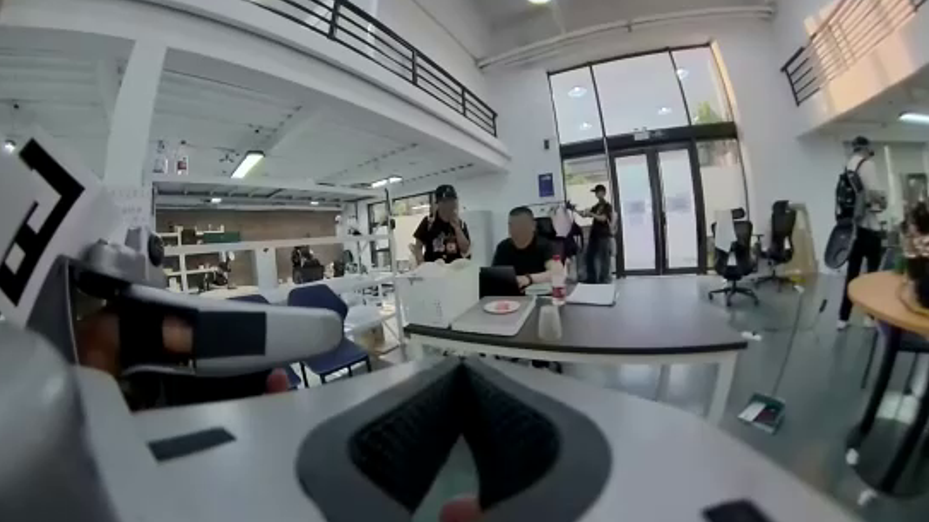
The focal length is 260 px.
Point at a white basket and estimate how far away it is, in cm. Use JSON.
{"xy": [435, 302], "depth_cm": 98.0}
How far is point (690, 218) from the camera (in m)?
3.755
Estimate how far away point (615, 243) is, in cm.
427.7
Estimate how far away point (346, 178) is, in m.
5.248
